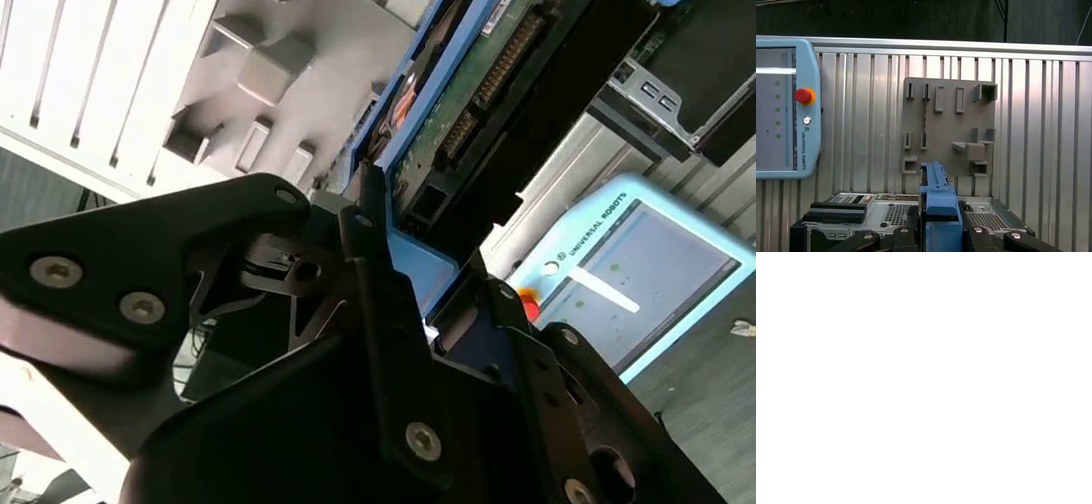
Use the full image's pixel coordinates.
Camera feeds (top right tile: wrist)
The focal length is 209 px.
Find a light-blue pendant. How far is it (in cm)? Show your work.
Location: (782, 104)
Endpoints: (788, 39), (788, 178)
Apparent size = 178 - 39 = 139 px
Physical size ≈ 29.0 cm
Distance from the camera = focal length × physical size / apparent size = 209 × 29.0 / 139 = 43.6 cm
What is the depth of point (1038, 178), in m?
0.477
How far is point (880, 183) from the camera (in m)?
0.467
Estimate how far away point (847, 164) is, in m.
0.467
